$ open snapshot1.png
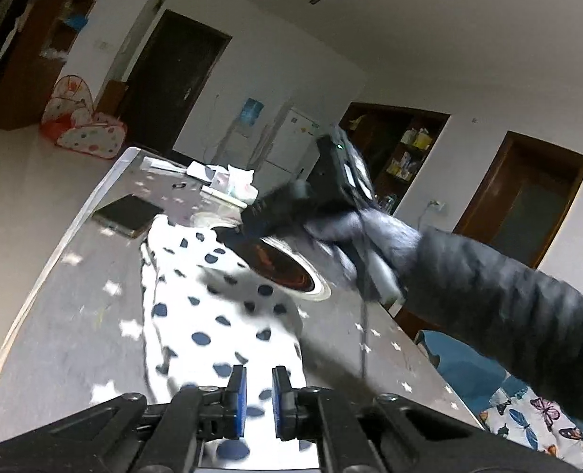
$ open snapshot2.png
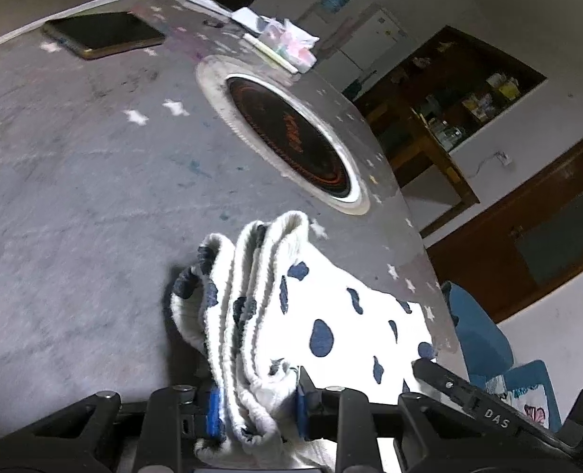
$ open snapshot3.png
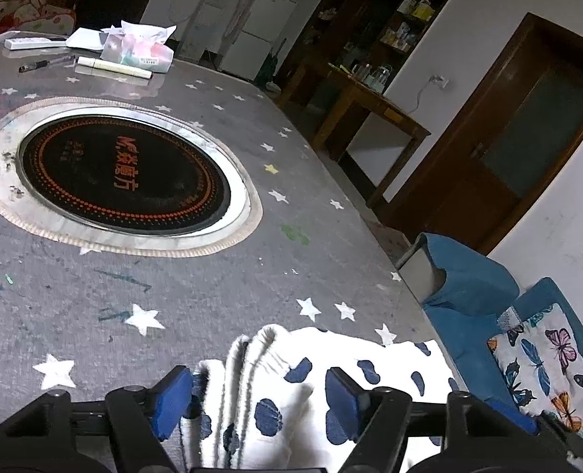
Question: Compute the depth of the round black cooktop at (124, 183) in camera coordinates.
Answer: 30 centimetres

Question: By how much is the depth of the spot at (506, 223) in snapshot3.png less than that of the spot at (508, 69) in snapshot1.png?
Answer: 87 centimetres

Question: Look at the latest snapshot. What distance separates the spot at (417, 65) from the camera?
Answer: 256 centimetres

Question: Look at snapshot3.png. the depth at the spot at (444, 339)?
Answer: 107 centimetres

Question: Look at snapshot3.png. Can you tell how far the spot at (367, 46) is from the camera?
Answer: 332 centimetres

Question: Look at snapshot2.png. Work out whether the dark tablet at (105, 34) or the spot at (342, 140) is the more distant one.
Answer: the spot at (342, 140)

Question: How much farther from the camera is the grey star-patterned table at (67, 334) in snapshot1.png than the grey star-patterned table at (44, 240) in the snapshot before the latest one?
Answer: 10 centimetres

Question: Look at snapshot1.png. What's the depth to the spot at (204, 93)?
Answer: 466 centimetres

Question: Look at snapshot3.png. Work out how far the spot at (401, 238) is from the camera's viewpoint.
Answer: 253 centimetres

